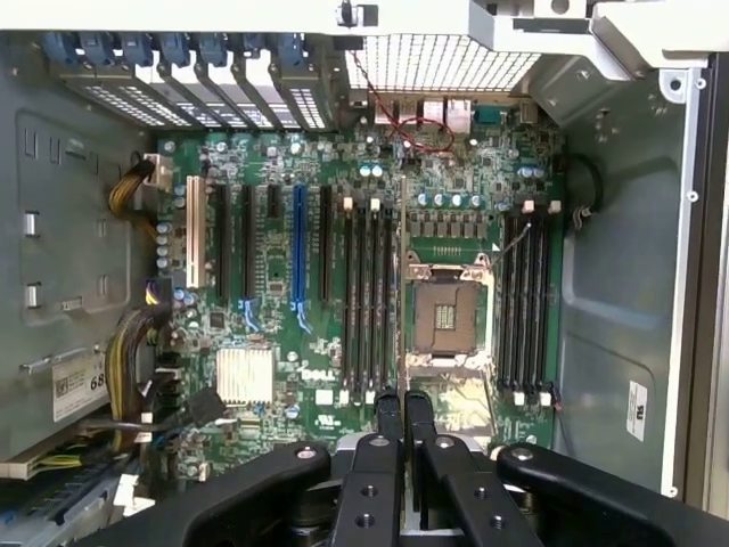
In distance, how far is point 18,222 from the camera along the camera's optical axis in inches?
9.06

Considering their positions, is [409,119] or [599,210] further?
[409,119]

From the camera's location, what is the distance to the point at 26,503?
29.1 cm

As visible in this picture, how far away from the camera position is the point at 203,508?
8.1 cm

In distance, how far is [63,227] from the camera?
0.261 meters

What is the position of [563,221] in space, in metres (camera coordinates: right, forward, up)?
(0.157, 0.351, 0.045)

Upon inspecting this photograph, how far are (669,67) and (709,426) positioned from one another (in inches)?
6.52

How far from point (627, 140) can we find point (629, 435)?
0.171 m

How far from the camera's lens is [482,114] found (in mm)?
340

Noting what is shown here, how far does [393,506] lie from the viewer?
8.1 cm

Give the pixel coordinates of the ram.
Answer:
(402,286)

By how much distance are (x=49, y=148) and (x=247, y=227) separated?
0.450 feet

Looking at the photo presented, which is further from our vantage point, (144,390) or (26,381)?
(144,390)

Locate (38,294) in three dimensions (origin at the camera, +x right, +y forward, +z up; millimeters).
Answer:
(-178, 243, -9)

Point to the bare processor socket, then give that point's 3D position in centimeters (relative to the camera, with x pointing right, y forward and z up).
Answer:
(452,316), at (7.1, 35.7, -3.0)

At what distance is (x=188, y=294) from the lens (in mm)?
355

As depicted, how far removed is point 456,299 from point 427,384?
2.87 inches

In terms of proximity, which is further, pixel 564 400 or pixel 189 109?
pixel 564 400

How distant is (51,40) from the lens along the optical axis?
8.91 inches
